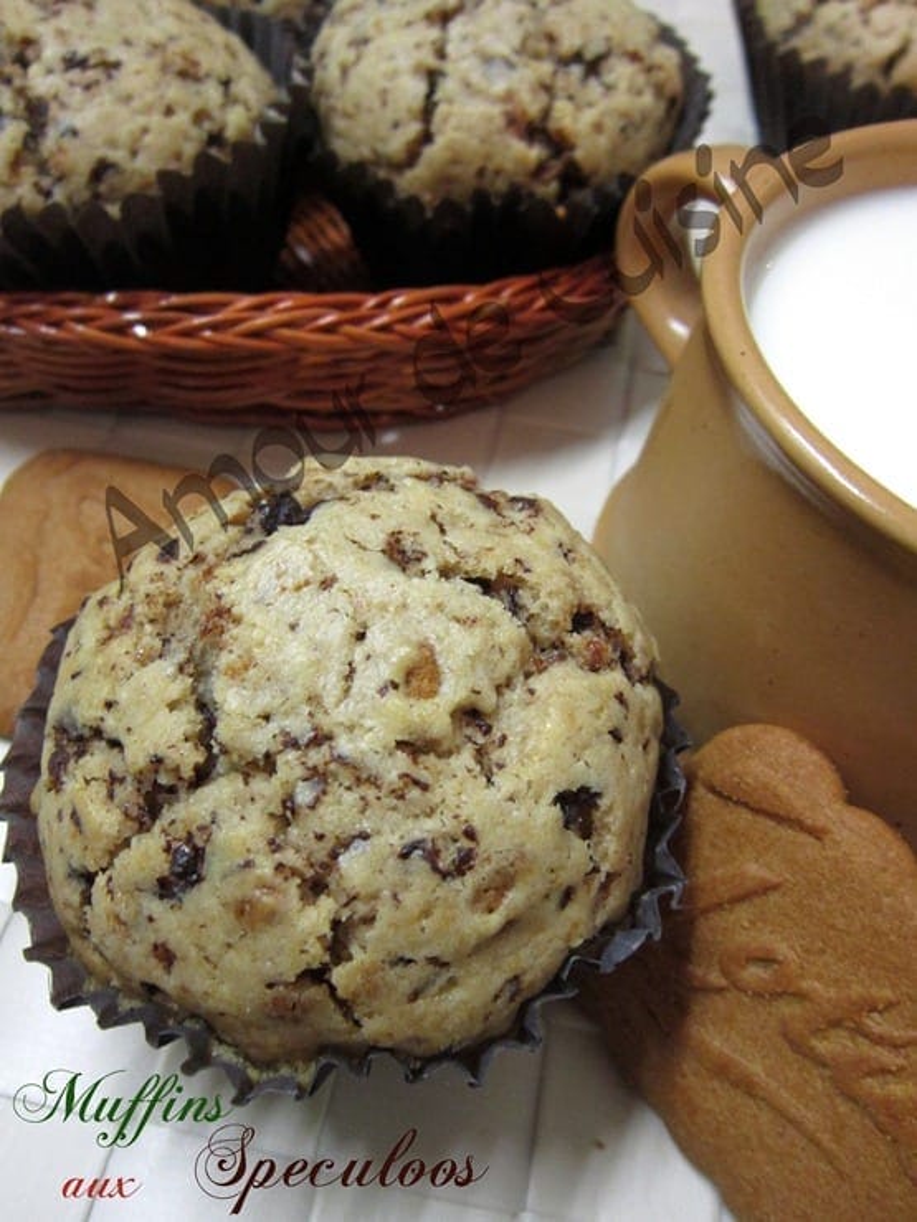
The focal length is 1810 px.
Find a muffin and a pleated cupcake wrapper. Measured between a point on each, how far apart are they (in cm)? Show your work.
Muffin: at (349, 767), depth ≈ 21.9 cm
Pleated cupcake wrapper: at (488, 217), depth ≈ 29.8 cm
Difference across the image ≈ 8.6 cm
Depth difference = 29.8 − 21.9 = 7.9 cm
Distance = √(difference across the image² + depth difference²) = √(8.6² + 7.9²) = 11.7 cm
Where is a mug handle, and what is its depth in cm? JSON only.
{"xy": [668, 248], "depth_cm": 28.7}
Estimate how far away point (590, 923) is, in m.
0.227
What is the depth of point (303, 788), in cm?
21.9
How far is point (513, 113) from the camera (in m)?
0.295
